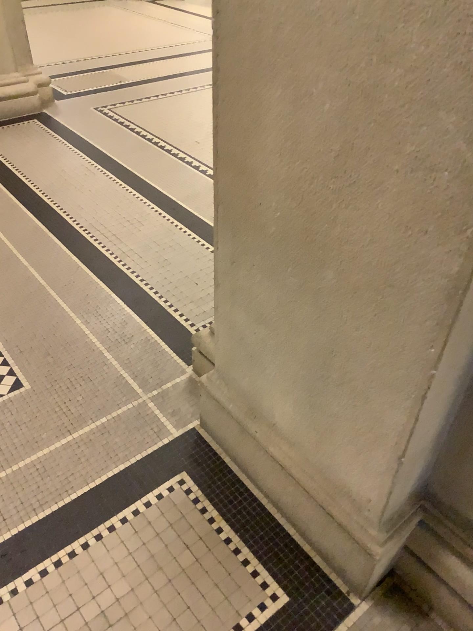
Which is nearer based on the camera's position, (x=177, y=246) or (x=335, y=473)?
(x=335, y=473)

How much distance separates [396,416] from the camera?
40.0 inches

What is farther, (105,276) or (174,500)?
(105,276)

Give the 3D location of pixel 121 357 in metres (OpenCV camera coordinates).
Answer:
(-0.44, 0.19, 2.01)

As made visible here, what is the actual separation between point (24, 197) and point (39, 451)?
1873 millimetres

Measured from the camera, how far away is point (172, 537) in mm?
1453

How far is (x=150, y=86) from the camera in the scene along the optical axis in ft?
15.8

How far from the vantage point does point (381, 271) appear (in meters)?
0.90

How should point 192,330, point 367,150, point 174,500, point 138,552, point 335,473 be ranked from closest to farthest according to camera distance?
1. point 367,150
2. point 335,473
3. point 138,552
4. point 174,500
5. point 192,330

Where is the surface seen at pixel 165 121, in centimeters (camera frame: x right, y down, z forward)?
(-55, -146, 405)

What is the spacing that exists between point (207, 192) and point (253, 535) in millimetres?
2108

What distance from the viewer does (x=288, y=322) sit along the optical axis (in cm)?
119

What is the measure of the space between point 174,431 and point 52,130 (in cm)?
300

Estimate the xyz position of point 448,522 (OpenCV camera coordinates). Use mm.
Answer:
(507, 509, 1244)

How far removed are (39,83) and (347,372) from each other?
4.14m

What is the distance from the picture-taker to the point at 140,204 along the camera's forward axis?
9.78ft

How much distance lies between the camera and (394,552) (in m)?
1.32

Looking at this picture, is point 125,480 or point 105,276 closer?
point 125,480

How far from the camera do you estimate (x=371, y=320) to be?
3.18ft

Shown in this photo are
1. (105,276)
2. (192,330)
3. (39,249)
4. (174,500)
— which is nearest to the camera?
(174,500)

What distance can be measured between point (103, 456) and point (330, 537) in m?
0.74

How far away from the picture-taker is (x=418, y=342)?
2.94 feet

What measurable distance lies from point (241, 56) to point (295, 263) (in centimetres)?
41
